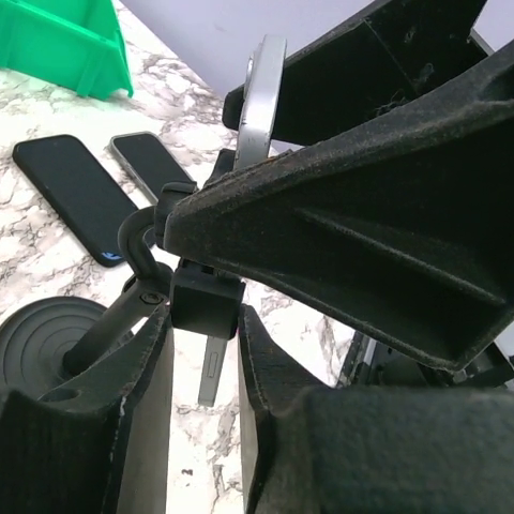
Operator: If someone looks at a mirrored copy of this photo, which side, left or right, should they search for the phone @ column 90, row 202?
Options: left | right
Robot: right
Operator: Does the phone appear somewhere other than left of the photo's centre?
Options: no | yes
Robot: no
